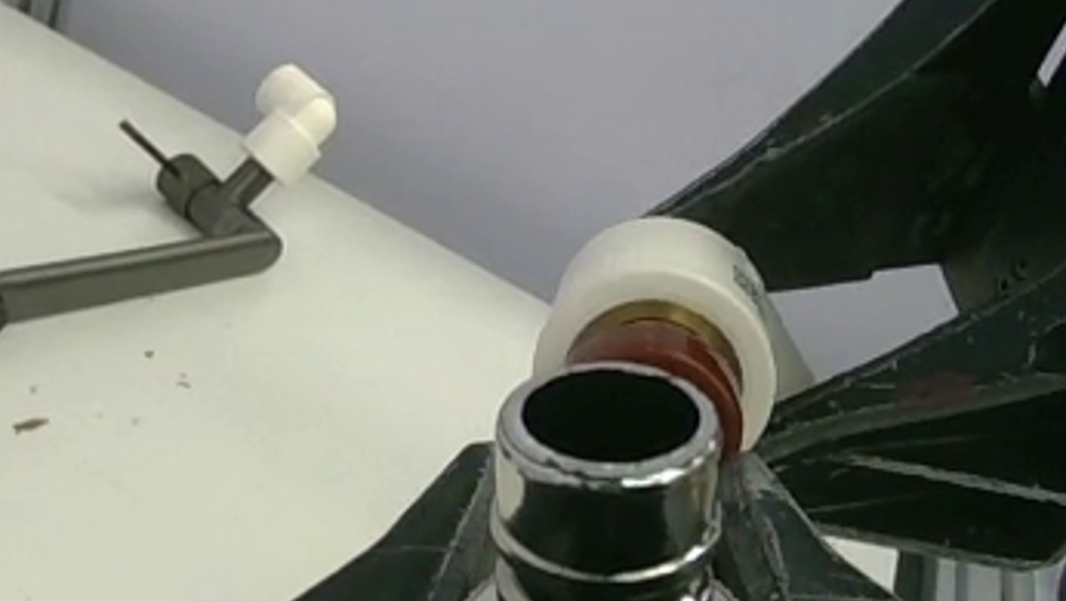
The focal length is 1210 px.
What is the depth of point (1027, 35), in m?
0.208
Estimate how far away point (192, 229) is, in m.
0.684
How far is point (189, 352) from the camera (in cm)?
59.2
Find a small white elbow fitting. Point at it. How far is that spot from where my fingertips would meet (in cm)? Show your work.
Where the fingertips would meet: pixel (609, 483), depth ~ 14.9 cm
Small white elbow fitting: pixel (294, 109), depth ~ 67.9 cm
Ahead = object depth - fingertip depth = 67.9 - 14.9 = 53.0 cm
Right of the fingertips ~ -17.5 cm
Down from the fingertips ~ -14.3 cm
Distance = sqrt(ahead**2 + right**2 + down**2) = sqrt(53.0**2 + (-17.5)**2 + (-14.3)**2) = 57.6 cm
